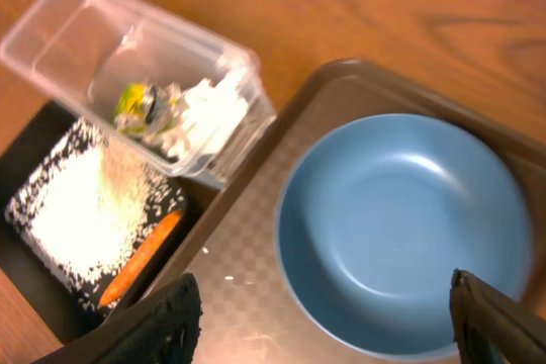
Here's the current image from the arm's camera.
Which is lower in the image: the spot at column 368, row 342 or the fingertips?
The spot at column 368, row 342.
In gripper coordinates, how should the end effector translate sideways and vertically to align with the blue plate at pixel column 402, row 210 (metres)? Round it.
Right 0.08m, then down 0.09m.
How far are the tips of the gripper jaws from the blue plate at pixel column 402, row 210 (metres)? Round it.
0.24m.
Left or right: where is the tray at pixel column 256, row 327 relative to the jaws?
Left.
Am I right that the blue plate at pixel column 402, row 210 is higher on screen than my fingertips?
Yes.
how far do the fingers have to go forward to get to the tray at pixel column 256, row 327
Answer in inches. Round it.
6in.
